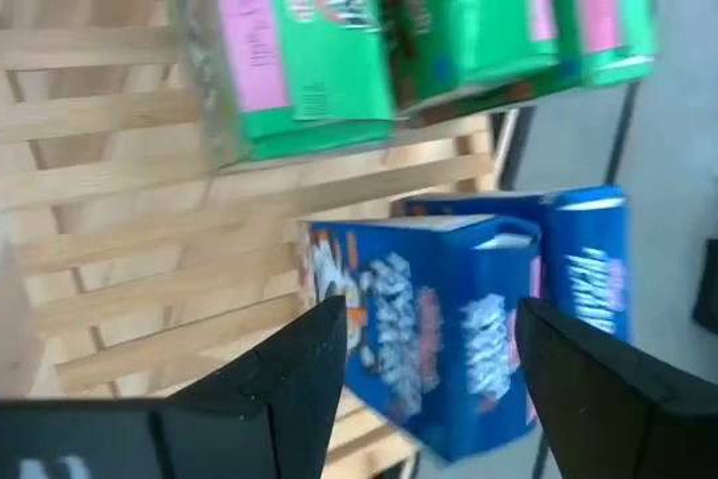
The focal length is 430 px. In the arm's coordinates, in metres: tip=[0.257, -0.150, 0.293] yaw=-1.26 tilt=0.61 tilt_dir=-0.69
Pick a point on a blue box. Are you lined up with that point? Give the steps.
Blue box: at (447, 331)
Where the gripper would land, going straight down: (283, 268)
Gap right in the image ≈ 0.019 m
Gap up in the image ≈ -0.010 m
Image right, in the arm's axes = (cos(yaw), sin(yaw)) = (cos(-1.26), sin(-1.26)) = (0.306, -0.952)
Image up, in the arm's axes = (-sin(yaw), cos(yaw)) = (0.952, 0.306)
Move = gap right · image right + gap up · image up = 0.019 · (0.306, -0.952) + (-0.010) · (0.952, 0.306) = (-0.004, -0.021) m
Goal = tip + move = (0.257, -0.150) + (-0.004, -0.021) = (0.253, -0.171) m
Distance to move = √((-0.004)² + (-0.021)²) = 0.021 m
Lined up (within 0.02 m)? 0.021 ≥ 0.02, so no
